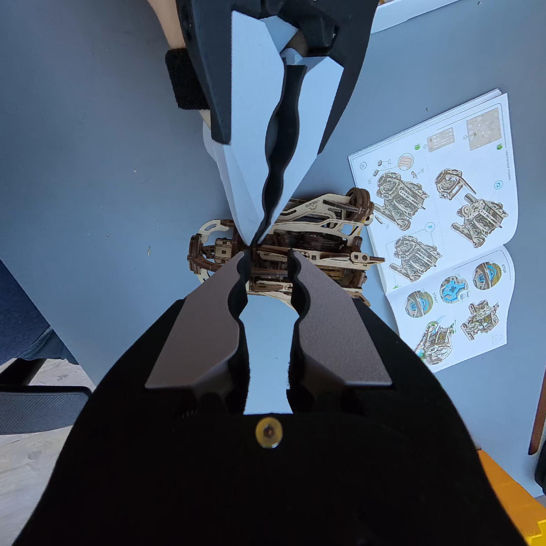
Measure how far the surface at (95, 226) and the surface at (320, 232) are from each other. Around 20.2 centimeters.
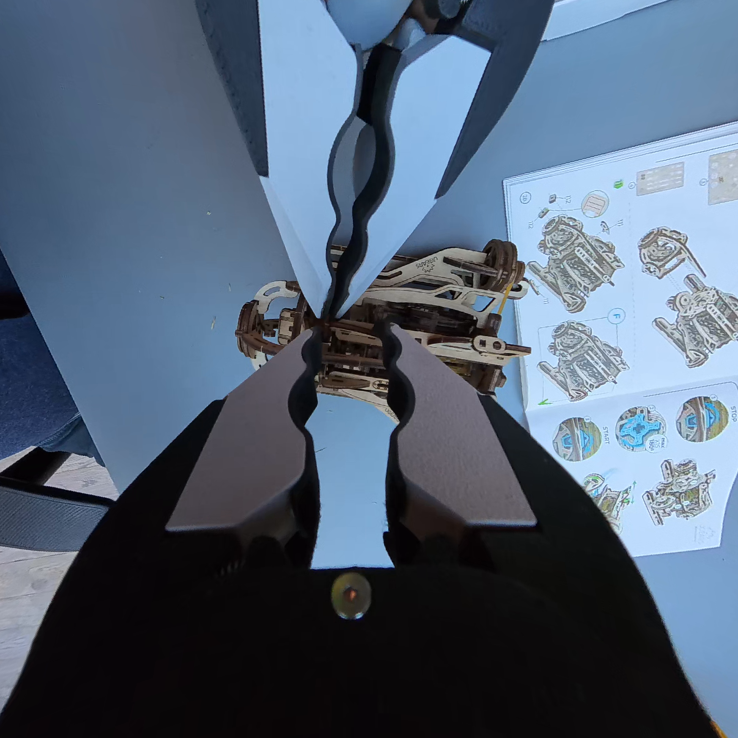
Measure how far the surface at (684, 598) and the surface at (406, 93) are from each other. Around 43.3 centimeters.
